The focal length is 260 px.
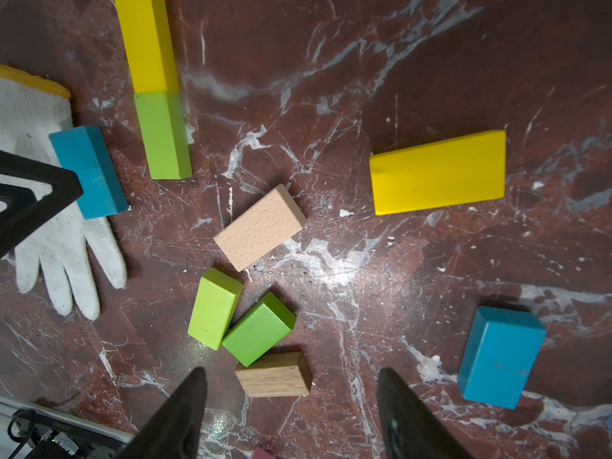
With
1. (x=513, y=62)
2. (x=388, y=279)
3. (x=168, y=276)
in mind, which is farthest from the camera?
(x=168, y=276)

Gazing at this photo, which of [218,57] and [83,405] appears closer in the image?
[218,57]

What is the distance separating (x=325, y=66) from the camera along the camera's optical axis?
0.14 metres

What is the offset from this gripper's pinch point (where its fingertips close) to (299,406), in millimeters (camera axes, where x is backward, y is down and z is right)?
(-139, 99, -1)

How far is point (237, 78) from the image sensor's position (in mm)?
152

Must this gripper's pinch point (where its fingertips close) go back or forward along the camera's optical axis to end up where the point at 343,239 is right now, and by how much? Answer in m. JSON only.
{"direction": "forward", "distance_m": 0.077}

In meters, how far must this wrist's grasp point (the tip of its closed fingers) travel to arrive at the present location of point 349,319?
0.10

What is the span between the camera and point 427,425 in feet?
0.23

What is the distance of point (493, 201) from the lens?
14.8 cm

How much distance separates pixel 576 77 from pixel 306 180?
5.23 inches

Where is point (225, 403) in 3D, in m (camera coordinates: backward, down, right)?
(-0.257, 0.165, -0.083)

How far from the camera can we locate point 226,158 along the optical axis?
0.17 meters

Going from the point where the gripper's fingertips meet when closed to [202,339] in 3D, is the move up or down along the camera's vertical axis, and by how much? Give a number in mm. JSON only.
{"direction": "down", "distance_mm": 35}

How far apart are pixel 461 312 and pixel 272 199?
0.455 ft

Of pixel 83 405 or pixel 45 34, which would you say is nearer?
pixel 45 34

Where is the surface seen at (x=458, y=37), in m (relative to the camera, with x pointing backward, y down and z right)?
(-0.127, -0.085, 0.072)

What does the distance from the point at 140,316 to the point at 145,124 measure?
0.570 feet

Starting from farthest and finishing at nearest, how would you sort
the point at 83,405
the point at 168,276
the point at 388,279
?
the point at 83,405 > the point at 168,276 > the point at 388,279

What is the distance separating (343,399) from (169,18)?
284mm

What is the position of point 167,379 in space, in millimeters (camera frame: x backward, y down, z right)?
(-264, 148, -148)

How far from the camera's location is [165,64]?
0.485 ft

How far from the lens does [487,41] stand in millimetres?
126

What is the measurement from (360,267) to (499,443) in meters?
0.17

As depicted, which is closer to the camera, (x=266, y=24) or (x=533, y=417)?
(x=266, y=24)

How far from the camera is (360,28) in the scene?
0.436 ft

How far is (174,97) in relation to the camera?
0.516 feet

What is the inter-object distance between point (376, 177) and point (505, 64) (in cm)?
7.4
